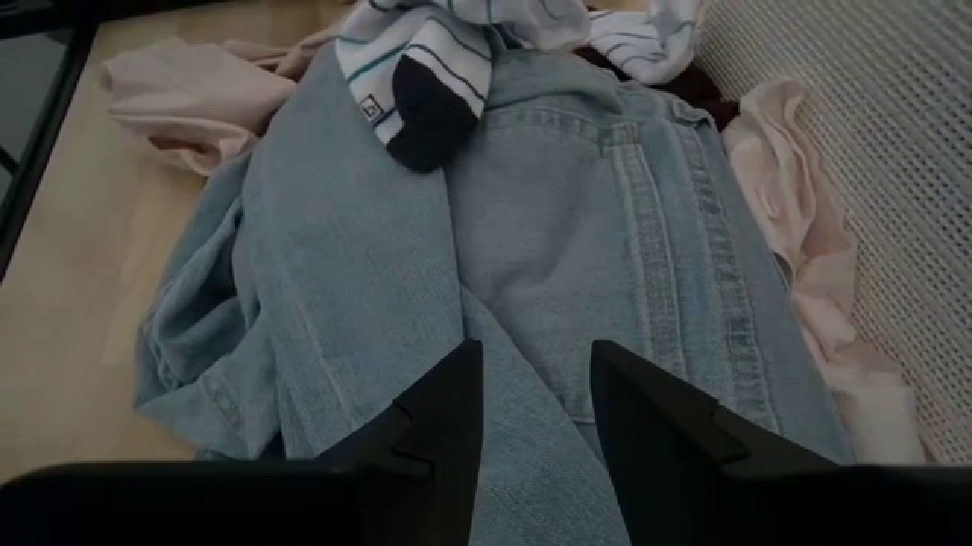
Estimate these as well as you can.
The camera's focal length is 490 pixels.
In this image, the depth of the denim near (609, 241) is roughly 201 mm.
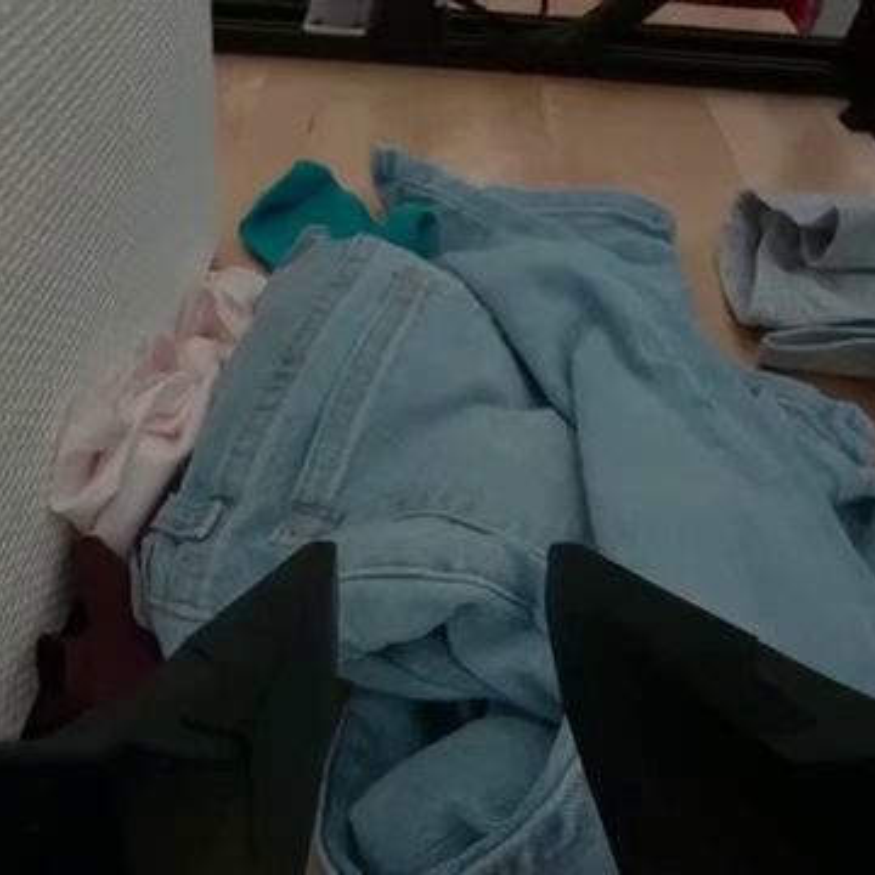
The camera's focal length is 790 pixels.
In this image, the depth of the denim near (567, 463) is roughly 256 mm.
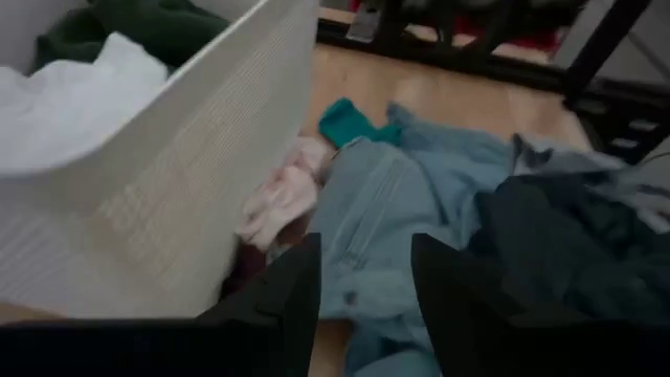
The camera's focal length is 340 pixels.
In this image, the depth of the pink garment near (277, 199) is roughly 313 mm.
